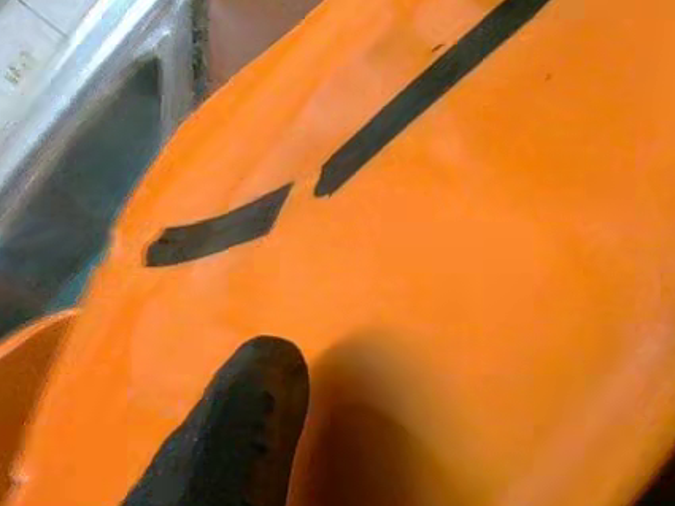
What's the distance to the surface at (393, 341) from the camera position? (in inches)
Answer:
4 in or so.
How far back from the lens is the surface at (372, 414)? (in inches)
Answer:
The camera is 4 in from the surface at (372, 414).
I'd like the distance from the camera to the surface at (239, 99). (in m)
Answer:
0.24 m or so.
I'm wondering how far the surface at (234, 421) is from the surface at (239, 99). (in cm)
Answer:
Estimated: 19 cm.
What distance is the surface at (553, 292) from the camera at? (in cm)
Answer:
Maybe 8 cm.
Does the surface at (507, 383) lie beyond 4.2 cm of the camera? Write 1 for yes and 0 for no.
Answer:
1
